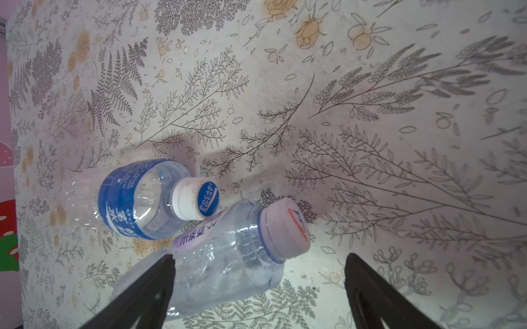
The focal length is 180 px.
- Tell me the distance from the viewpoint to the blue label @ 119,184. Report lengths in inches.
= 5.5
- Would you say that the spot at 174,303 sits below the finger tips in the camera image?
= yes
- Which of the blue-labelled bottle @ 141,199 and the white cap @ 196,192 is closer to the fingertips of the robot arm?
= white cap
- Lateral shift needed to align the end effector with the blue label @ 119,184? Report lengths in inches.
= left: 4.3
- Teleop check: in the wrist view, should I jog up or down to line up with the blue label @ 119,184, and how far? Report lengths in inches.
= up: 0.4
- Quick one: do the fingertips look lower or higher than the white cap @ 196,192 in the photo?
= lower
